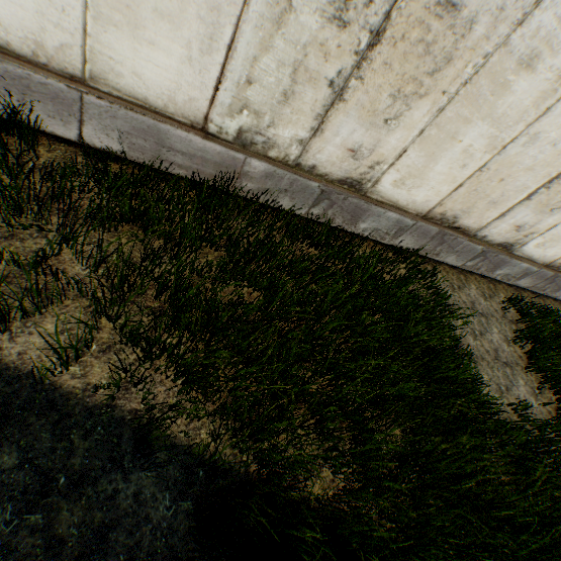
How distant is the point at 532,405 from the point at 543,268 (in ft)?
10.9

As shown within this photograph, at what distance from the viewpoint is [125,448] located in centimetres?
250

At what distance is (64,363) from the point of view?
8.05 feet

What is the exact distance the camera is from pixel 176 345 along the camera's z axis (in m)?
2.83

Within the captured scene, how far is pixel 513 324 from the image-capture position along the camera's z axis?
6.82 meters

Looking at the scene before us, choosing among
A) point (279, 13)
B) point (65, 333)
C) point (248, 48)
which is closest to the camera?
point (65, 333)

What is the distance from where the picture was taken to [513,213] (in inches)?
218

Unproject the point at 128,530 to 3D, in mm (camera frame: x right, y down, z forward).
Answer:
(-1088, 1788, 2249)

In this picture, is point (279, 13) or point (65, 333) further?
point (279, 13)

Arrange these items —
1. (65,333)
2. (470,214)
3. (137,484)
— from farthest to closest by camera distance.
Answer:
(470,214), (65,333), (137,484)

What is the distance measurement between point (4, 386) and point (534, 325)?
28.4 ft

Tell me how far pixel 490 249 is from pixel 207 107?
18.5ft

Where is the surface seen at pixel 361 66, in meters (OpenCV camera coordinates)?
(0.83, -2.21, 3.41)

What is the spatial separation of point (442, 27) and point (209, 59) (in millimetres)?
2268

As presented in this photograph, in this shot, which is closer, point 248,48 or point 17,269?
point 17,269

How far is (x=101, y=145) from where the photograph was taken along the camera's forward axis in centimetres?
377

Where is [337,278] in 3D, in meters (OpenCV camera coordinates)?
(0.71, -0.02, 4.13)

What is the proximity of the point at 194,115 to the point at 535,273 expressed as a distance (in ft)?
24.8

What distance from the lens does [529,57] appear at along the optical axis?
3521 mm

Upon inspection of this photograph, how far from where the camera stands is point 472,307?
638cm

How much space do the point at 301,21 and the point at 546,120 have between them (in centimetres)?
332

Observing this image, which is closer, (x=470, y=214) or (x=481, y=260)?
(x=470, y=214)

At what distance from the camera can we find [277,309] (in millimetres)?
3599
